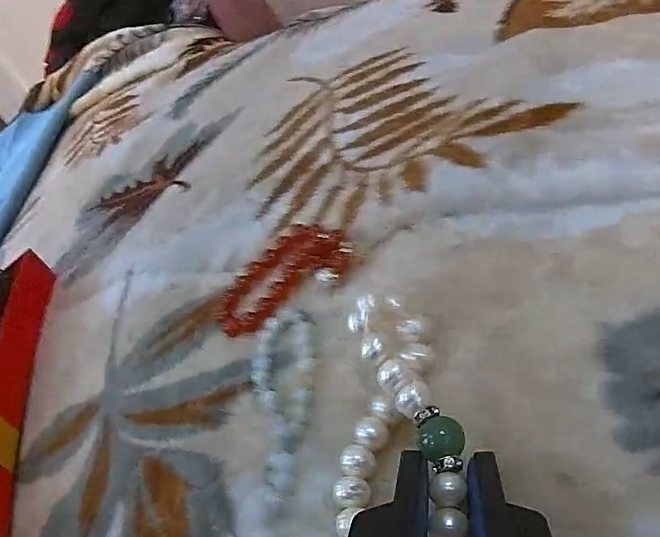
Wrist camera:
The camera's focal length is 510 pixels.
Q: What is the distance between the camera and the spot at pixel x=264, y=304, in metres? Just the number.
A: 0.195
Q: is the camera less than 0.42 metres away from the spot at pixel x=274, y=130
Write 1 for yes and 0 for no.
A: 1
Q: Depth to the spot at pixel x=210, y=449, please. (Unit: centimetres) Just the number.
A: 16.5
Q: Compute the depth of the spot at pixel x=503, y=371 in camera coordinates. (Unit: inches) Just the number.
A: 5.2
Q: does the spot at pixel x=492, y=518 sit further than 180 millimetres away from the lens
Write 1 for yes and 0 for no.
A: 0
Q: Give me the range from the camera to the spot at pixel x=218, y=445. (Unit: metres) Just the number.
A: 0.164
